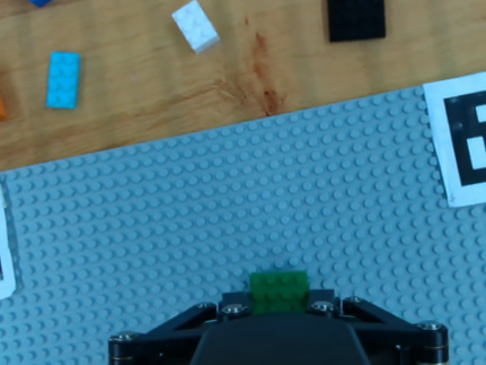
Prompt: What's your best estimate of how long the blue brick near (63, 84) is? Roughly is fine.
Response: 3 cm

Prompt: Check whether the width of the blue brick near (63, 84) is under 3.8 cm.
Response: Yep

